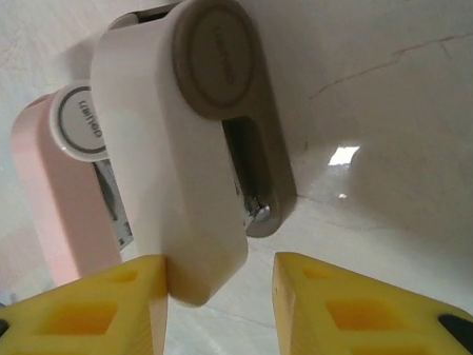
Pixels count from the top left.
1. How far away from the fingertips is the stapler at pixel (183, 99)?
1.6 in
